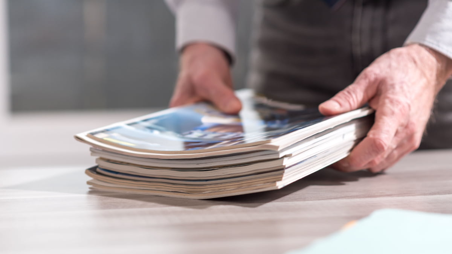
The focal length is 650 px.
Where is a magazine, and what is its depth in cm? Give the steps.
Position in the image: (220, 148)
Opposite edges: (86, 171), (369, 128)
Size in the image = sqrt((369 - 86)^2 + (171 - 128)^2) = 286 px
True size: about 27.0 cm
Distance = focal length * true size / size in the image = 650 * 27.0 / 286 = 61.4 cm
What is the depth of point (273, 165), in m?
0.568
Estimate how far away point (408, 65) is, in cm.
70.9
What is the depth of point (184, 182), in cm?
59.9
